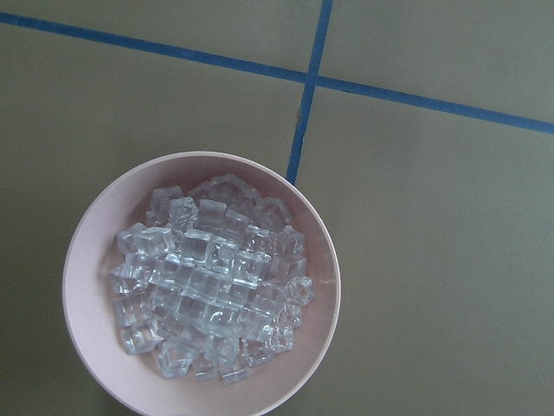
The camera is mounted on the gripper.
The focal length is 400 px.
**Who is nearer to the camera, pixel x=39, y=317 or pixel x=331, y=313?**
pixel x=331, y=313

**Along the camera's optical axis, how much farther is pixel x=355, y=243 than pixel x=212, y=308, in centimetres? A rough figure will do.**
6

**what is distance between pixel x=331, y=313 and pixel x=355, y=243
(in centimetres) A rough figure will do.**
10

